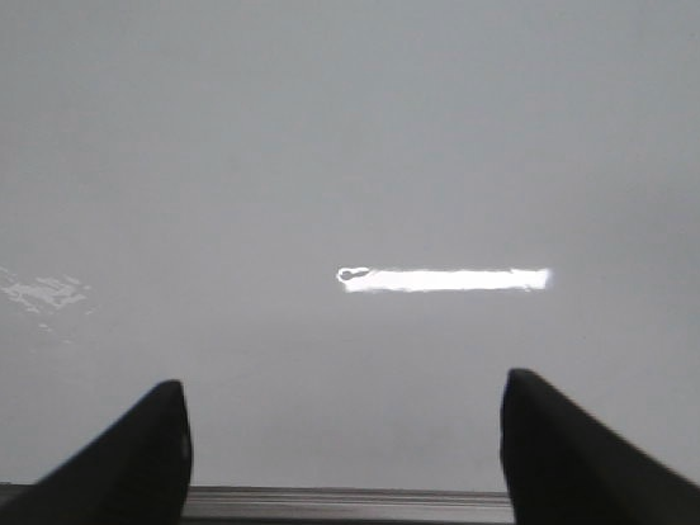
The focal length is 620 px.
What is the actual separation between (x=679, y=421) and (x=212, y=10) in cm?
37.6

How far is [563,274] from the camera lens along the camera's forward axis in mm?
370

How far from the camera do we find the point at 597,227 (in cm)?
36.8

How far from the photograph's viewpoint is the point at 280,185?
1.276 feet

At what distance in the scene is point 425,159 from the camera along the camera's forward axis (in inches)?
14.95

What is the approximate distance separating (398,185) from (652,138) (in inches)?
5.90

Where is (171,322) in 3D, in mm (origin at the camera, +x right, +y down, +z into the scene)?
(-112, 38, 393)

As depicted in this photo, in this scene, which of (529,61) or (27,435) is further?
(27,435)

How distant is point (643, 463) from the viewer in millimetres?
83

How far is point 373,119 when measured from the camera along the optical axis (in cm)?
38.4

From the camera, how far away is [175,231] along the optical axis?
1.296ft

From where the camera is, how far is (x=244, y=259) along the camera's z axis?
0.390m

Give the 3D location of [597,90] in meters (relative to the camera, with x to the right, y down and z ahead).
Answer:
(0.147, -0.102, 0.370)

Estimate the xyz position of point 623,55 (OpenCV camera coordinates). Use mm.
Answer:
(162, -123, 369)

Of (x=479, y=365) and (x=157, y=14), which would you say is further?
(x=157, y=14)

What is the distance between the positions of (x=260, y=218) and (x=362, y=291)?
78 mm

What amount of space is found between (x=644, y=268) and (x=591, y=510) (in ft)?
1.045

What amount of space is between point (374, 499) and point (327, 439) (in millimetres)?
44

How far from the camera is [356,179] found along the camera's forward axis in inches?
15.12

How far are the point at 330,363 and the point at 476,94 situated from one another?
186 mm
